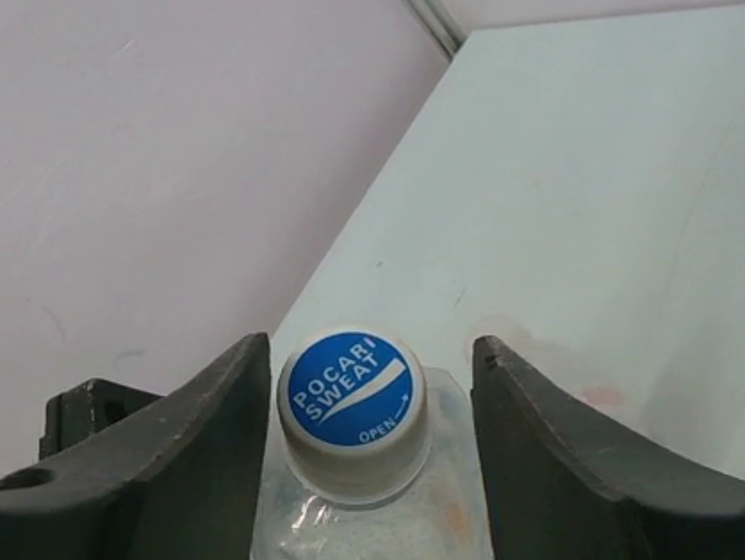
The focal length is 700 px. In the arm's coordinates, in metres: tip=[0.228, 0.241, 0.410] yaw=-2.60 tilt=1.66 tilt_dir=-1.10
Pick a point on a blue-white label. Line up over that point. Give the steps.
Blue-white label: at (353, 382)
Where the gripper would land: (382, 362)
Error right in the picture ≈ -0.008 m
Error up in the picture ≈ -0.002 m
Picture right, in the arm's axes = (cos(yaw), sin(yaw)) = (cos(-2.60), sin(-2.60)) = (-0.857, -0.516)
Picture up, in the arm's axes = (-sin(yaw), cos(yaw)) = (0.516, -0.857)
Move = error right × picture right + error up × picture up = -0.008 × (-0.857, -0.516) + (-0.002) × (0.516, -0.857) = (0.006, 0.006) m
Goal = tip + move = (0.228, 0.241) + (0.006, 0.006) = (0.234, 0.247) m
Length of the move = √(0.006² + 0.006²) = 0.008 m
Already lined up (within 0.02 m)? 0.008 < 0.02, so yes
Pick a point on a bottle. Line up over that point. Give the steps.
Bottle: at (373, 530)
Where the gripper would land: (382, 362)
Error right in the picture ≈ -0.035 m
Error up in the picture ≈ -0.012 m
Picture right, in the arm's axes = (cos(yaw), sin(yaw)) = (cos(-2.60), sin(-2.60)) = (-0.857, -0.516)
Picture up, in the arm's axes = (-sin(yaw), cos(yaw)) = (0.516, -0.857)
Move = error right × picture right + error up × picture up = -0.035 × (-0.857, -0.516) + (-0.012) × (0.516, -0.857) = (0.024, 0.028) m
Goal = tip + move = (0.228, 0.241) + (0.024, 0.028) = (0.252, 0.269) m
Length of the move = √(0.024² + 0.028²) = 0.037 m
Already lined up (within 0.02 m)? 0.037 ≥ 0.02, so no
